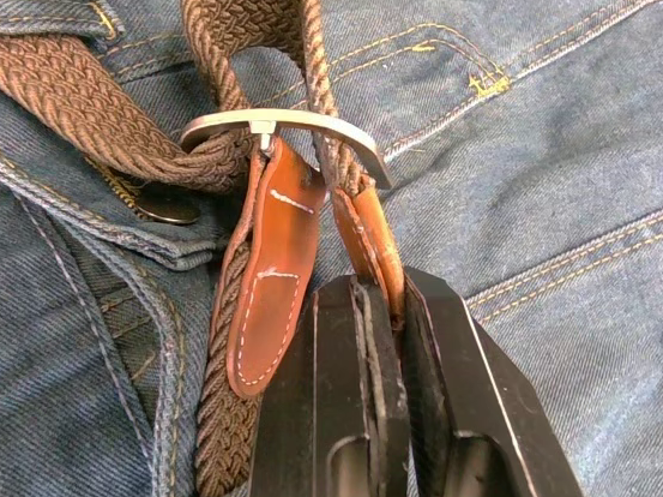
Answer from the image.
Q: For this image, determine the depth of the buckle at 285,124. Report lengths in millimetres. Return JSON.
A: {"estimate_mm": 91}
Q: For this image, determine the depth of the spot at pixel 371,477. Report lengths in millimetres. Return JSON.
A: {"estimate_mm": 59}
Q: For this image, determine the depth of the spot at pixel 336,49. Report lengths in millimetres. Return JSON.
A: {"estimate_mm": 175}
Q: For this image, determine the depth of the spot at pixel 30,215. Report lengths in millimetres. Return JSON.
A: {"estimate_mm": 127}
Q: For this image, determine the depth of the spot at pixel 24,1. Report lengths in millimetres. Return JSON.
A: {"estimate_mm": 123}
Q: For this image, determine the depth of the spot at pixel 345,171. Report lengths in millimetres. Return JSON.
A: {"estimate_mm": 88}
Q: how far away is the spot at pixel 643,300 from the camera in this shot
Report lengths in millimetres. Return JSON.
A: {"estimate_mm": 165}
Q: Could you check if the spot at pixel 657,363 is closer to the camera than 120 mm? Return JSON.
A: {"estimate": false}
